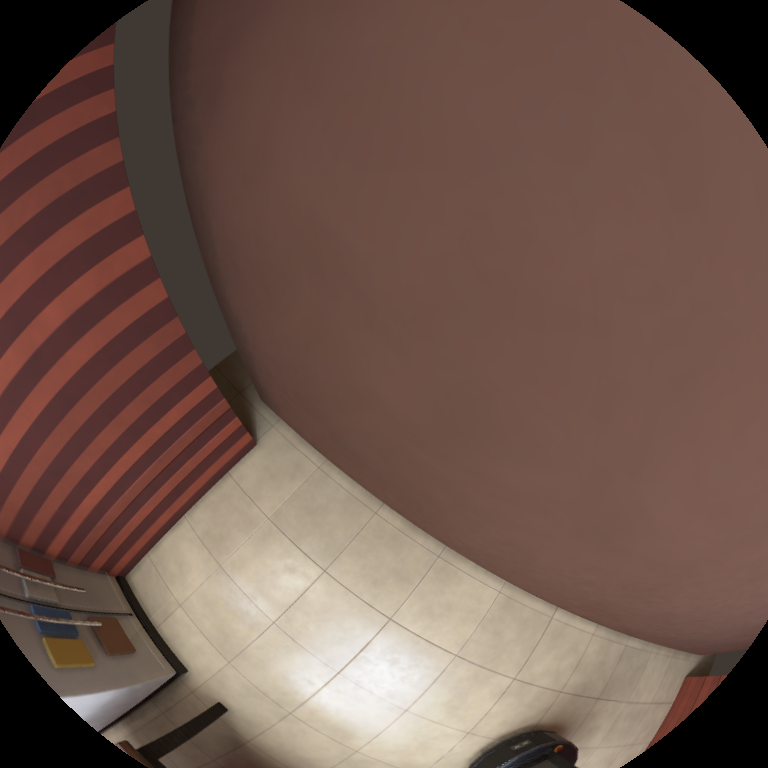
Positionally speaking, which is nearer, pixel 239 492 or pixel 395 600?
pixel 395 600

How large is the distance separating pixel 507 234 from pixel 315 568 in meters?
1.429

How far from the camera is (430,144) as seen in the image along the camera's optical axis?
0.719ft

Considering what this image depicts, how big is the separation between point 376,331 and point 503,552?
35.87 inches

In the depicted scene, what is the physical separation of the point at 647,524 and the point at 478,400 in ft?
1.537

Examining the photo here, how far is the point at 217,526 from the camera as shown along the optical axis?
113.9cm

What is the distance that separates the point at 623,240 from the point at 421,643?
1531 mm

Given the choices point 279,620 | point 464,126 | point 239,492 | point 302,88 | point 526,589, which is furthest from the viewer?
point 239,492

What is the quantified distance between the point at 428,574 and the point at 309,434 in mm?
937

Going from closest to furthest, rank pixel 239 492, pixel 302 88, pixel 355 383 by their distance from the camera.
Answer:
pixel 302 88 → pixel 355 383 → pixel 239 492

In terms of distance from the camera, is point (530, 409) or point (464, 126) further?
point (530, 409)

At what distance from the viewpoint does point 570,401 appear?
12.54 inches

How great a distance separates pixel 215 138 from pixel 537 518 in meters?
1.237

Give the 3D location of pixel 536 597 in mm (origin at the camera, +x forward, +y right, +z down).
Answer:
(968, 813, 1139)

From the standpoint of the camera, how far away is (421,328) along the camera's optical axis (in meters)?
0.423

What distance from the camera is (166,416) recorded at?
848 millimetres

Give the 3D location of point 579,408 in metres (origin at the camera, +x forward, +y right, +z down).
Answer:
(0.314, 0.276, 0.035)

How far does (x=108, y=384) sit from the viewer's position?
0.571 m

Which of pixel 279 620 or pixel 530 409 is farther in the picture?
pixel 279 620

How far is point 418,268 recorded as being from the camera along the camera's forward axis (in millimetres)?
352

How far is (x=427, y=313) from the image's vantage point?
15.57 inches

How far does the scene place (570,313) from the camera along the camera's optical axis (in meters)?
0.253

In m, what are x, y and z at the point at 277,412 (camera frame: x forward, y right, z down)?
(1.546, -0.642, 0.172)
